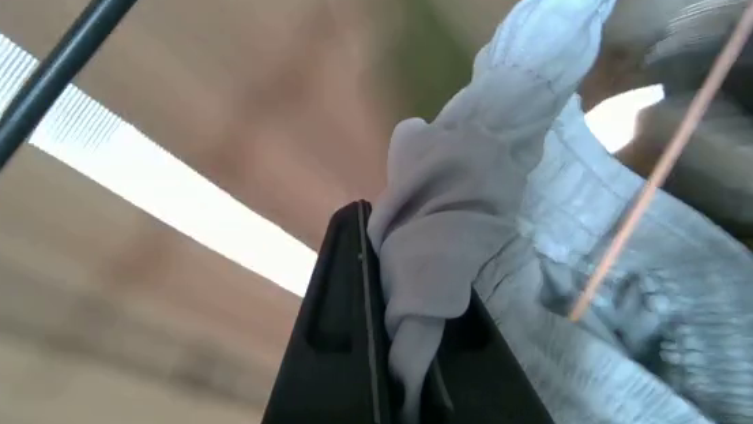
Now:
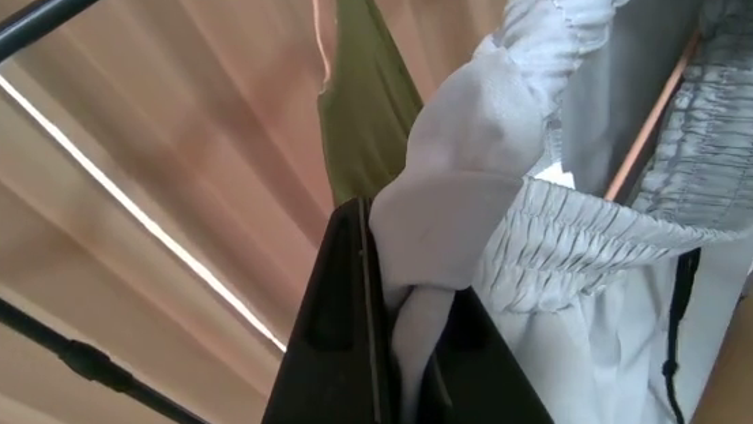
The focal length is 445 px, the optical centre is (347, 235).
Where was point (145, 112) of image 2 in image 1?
[190, 119]
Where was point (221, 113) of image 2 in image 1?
[263, 101]
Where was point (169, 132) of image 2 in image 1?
[218, 133]
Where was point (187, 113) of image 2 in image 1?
[230, 110]
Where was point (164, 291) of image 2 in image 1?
[247, 288]
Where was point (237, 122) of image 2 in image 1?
[281, 105]
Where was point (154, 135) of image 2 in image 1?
[205, 140]
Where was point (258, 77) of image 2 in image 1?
[291, 53]
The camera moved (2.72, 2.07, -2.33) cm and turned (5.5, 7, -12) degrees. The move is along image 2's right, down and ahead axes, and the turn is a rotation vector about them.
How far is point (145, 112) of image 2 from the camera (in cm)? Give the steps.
In image 1: (190, 119)
Lens distortion: small
With the camera's turn undone = (190, 119) rotated by (-5.5, -7, 12) degrees = (155, 123)
Parallax in y = 123 - 112 = 11 px
Pixels from centre = 123 - 235 = -112 px
Depth = (focal length · move down - pixels from centre · move ahead) / parallax = (445 · 2.07 - (-112) · (-2.33)) / 11 = (921.15 - 260.96) / 11 = 660.19 / 11 = 60.0 cm
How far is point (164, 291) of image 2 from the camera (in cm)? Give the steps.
In image 1: (247, 288)
Lens distortion: small
With the camera's turn undone = (247, 288) rotated by (-5.5, -7, 12) degrees = (172, 305)
Parallax in y = 305 - 291 = 14 px
Pixels from centre = 305 - 235 = 70 px
Depth = (focal length · move down - pixels from centre · move ahead) / parallax = (445 · 2.07 - 70 · (-2.33)) / 14 = (921.15 - (-163.1)) / 14 = 1084.25 / 14 = 77.4 cm
